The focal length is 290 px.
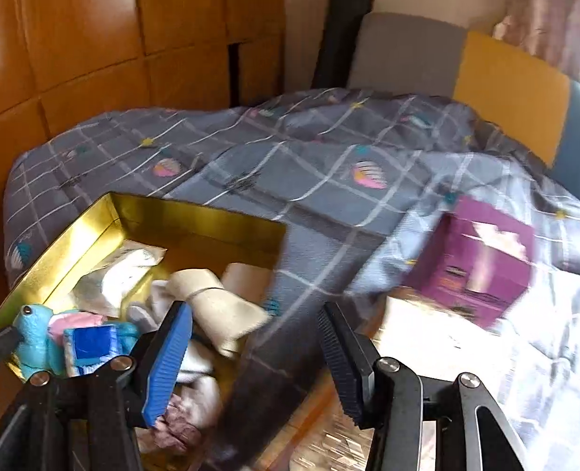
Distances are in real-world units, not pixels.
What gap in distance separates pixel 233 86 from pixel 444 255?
1.21 m

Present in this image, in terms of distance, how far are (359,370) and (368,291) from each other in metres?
0.24

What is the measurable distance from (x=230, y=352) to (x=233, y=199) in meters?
0.27

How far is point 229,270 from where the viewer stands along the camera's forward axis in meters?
0.31

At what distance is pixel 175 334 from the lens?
8.8cm

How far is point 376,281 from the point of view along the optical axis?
1.043ft

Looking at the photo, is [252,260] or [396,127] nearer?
[252,260]

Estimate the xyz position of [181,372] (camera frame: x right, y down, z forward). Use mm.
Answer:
(-83, 110, 200)

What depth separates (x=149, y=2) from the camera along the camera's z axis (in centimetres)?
64.1

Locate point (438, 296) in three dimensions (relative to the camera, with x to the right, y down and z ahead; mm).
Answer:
(135, 54, 234)

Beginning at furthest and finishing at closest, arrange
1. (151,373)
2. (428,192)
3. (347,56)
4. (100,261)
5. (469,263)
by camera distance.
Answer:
(347,56) → (428,192) → (100,261) → (469,263) → (151,373)

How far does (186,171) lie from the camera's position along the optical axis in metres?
0.49

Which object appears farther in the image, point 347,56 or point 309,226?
point 347,56

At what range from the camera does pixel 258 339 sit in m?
0.27

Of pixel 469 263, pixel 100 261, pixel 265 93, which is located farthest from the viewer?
pixel 265 93

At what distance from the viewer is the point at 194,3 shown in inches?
30.40

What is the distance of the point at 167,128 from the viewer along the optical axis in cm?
64.2

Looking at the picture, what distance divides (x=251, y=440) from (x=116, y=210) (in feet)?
1.18

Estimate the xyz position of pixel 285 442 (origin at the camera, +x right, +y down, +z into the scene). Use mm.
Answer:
(1, 114, 130)

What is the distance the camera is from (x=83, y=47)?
563mm

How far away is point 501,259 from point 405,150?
358 mm

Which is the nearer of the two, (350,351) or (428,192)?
(350,351)

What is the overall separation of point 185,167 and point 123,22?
0.65m
